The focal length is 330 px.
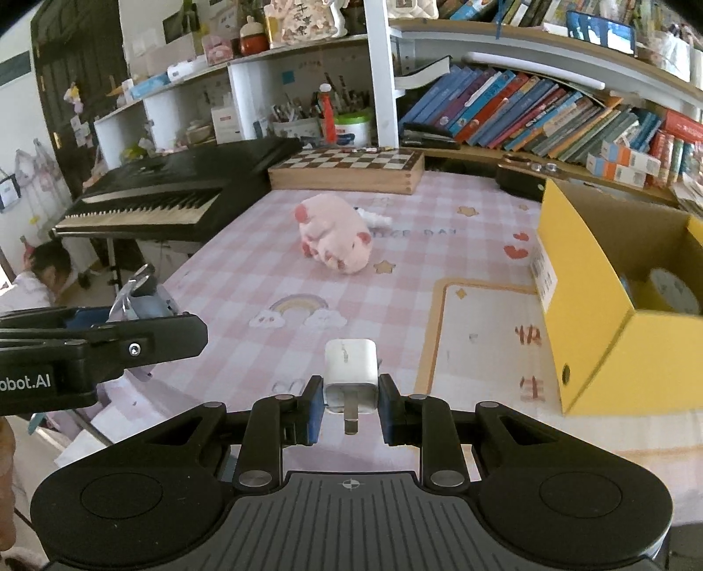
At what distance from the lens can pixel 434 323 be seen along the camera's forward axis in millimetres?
316

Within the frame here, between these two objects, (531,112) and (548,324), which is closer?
(548,324)

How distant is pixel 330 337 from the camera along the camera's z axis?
1.035ft

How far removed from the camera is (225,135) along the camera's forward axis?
2.783 ft

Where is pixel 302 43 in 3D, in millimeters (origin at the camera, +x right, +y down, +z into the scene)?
(-110, -566, 541)

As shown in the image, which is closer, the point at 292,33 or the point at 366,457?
the point at 366,457

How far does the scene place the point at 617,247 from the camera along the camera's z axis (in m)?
0.308

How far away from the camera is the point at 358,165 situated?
0.561 m

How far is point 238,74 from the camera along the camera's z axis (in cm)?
69.2

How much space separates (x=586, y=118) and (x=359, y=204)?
56.2 cm

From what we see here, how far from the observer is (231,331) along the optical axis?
1.100 ft

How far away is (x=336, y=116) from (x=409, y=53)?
11.56 inches

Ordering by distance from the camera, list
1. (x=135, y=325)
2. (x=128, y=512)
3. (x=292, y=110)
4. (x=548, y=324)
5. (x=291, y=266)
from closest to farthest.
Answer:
(x=128, y=512), (x=135, y=325), (x=548, y=324), (x=291, y=266), (x=292, y=110)

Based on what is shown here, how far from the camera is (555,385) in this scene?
24.3cm

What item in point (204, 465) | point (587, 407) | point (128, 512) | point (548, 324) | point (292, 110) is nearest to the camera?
point (128, 512)

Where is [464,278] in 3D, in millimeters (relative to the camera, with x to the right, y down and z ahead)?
(129, -30, 366)

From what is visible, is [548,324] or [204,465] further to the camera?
[548,324]

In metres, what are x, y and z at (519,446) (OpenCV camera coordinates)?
(0.038, 0.032, 0.062)

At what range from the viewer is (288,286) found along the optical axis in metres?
0.384

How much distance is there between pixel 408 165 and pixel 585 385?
47.1cm

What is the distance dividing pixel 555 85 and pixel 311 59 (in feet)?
2.305

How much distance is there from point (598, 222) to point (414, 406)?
360 millimetres

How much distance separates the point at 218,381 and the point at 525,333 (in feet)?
0.989
